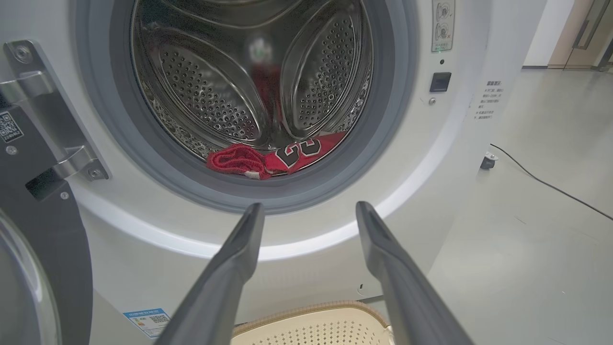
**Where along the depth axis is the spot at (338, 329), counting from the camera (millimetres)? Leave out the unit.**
363

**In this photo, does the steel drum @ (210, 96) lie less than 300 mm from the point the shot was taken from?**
no

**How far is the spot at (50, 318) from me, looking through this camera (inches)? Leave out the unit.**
6.5

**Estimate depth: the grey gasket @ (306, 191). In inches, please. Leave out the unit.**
12.0

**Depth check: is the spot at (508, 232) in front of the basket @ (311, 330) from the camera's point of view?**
no

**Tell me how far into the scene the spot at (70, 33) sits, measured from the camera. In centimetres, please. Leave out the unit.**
17.5

